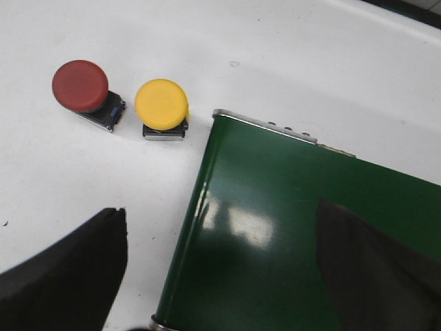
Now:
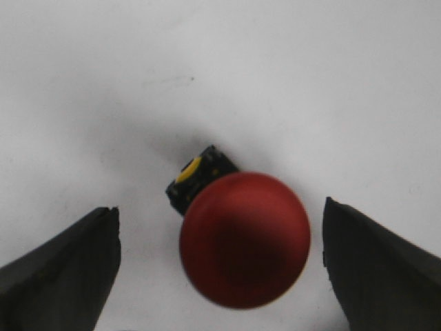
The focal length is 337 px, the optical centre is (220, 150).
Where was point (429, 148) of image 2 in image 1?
[217, 56]
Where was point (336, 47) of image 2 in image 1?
[143, 24]
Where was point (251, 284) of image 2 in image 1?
[81, 100]
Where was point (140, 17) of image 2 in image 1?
[37, 44]
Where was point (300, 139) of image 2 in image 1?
[141, 74]
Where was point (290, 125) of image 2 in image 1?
[132, 68]
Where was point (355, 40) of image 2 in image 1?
[151, 17]
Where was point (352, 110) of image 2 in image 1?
[164, 51]
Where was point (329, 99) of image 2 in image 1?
[149, 49]
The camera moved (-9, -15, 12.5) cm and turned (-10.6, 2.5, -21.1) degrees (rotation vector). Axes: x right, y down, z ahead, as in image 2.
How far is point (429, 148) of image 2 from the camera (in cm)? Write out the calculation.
Same point in image 1: (217, 56)
Lens distortion: small
With the camera's turn undone = (217, 56) rotated by (10.6, -2.5, 21.1) degrees = (250, -11)
Disparity in x = 250 - 429 = -179 px
Pixels from centre = 250 - 220 = 30 px
Depth = (focal length * move right - pixels from centre * move ahead) / disparity = (337 * (-9) - 30 * 12.5) / (-179) = (-3033 - 375) / (-179) = -3408 / (-179) = 19.0 cm
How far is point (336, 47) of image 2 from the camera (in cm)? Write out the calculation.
Same point in image 1: (143, 24)
Lens distortion: small
With the camera's turn undone = (143, 24) rotated by (10.6, -2.5, 21.1) degrees = (188, -79)
Disparity in x = 188 - 336 = -148 px
Pixels from centre = 188 - 220 = -32 px
Depth = (focal length * move right - pixels from centre * move ahead) / disparity = (337 * (-9) - (-32) * 12.5) / (-148) = (-3033 - (-400)) / (-148) = -2633 / (-148) = 17.8 cm
